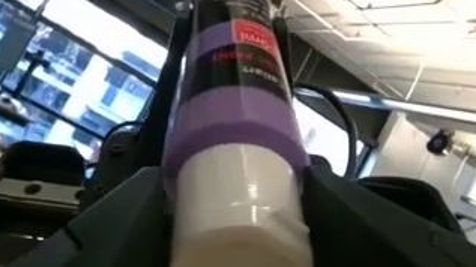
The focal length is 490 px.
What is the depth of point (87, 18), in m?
4.146
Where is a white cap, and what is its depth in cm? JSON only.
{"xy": [236, 236], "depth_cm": 8.7}
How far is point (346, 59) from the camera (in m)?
4.813
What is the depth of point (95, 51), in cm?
412.9
